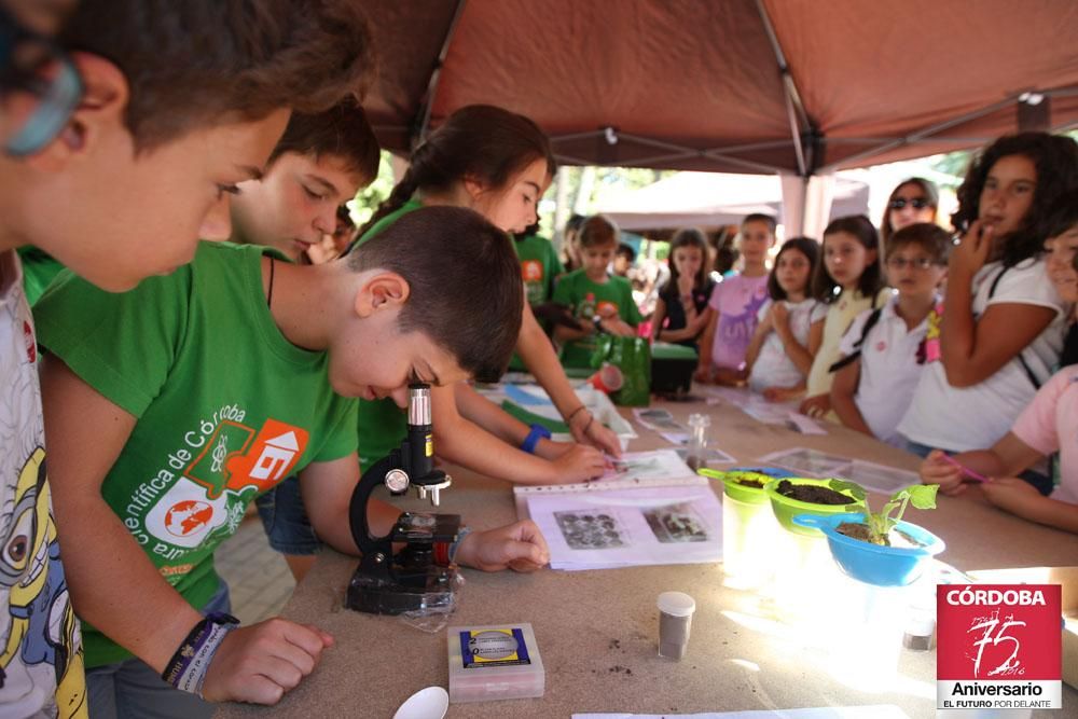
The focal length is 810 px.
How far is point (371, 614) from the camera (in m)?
0.776
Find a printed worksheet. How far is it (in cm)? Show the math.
Position in the image: (631, 526)
Edges: (540, 528), (721, 526)
Size in pixels = √((721 − 540)² + (528 − 526)²) = 181 px
Physical size ≈ 22.3 cm
Depth = focal length × physical size ÷ size in pixels = 810 × 22.3 ÷ 181 = 99.8 cm
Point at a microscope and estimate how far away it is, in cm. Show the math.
Position in the image: (414, 530)
Edges: (397, 612), (418, 384)
Size in pixels = √((418 − 397)² + (612 − 384)²) = 229 px
Physical size ≈ 22.6 cm
Depth = focal length × physical size ÷ size in pixels = 810 × 22.6 ÷ 229 = 79.9 cm
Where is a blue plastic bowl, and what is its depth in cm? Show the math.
Position in the image: (875, 554)
Edges: (793, 522), (925, 564)
Size in pixels = √((925 − 793)² + (564 − 522)²) = 139 px
Physical size ≈ 11.6 cm
Depth = focal length × physical size ÷ size in pixels = 810 × 11.6 ÷ 139 = 67.6 cm
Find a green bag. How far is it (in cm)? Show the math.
Position in the image: (629, 367)
Edges: (611, 334), (645, 405)
Size in pixels = √((645 − 611)² + (405 − 334)²) = 79 px
Physical size ≈ 17.1 cm
Depth = focal length × physical size ÷ size in pixels = 810 × 17.1 ÷ 79 = 175.3 cm
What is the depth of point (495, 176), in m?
1.239
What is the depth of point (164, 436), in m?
0.758
